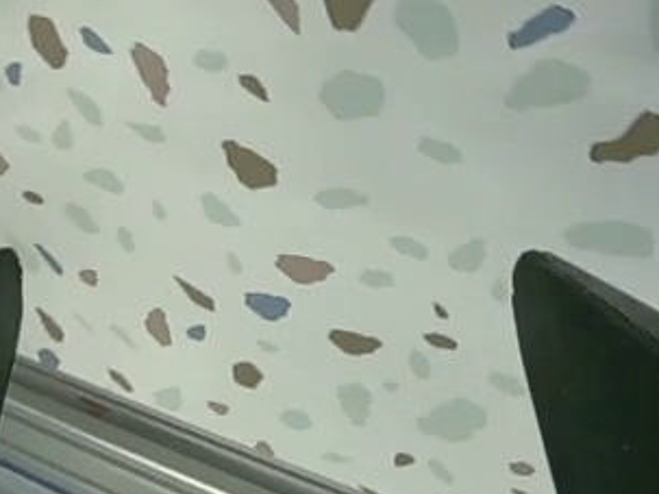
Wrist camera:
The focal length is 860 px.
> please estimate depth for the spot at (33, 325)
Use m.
0.378 m
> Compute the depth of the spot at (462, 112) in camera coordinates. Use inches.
8.4 in
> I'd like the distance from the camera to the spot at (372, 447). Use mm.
315 mm
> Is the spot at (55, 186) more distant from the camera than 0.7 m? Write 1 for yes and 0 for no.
0
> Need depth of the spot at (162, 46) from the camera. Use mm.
243 mm
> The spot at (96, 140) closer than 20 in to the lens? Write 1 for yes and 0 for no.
1
